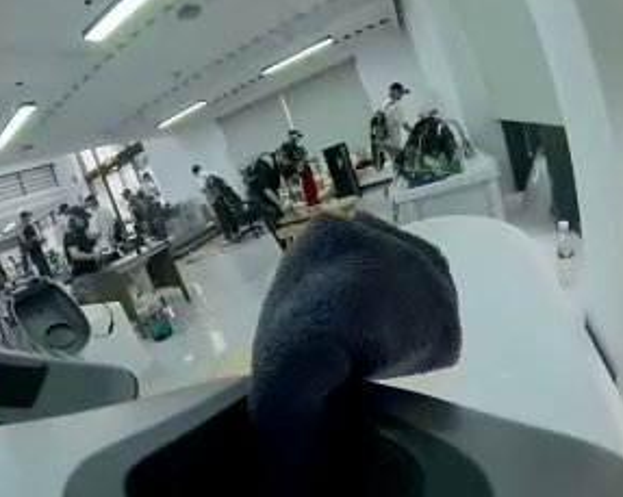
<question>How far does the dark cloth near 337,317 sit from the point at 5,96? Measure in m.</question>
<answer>about 4.255 meters</answer>
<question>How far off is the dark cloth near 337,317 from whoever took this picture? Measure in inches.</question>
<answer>about 3.3 inches</answer>
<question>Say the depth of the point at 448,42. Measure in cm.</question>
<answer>about 181.5 centimeters</answer>
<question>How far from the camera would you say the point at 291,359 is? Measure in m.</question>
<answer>about 0.079 meters</answer>
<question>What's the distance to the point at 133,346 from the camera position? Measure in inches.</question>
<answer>about 91.7 inches</answer>
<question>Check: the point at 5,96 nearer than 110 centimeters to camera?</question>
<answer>no</answer>
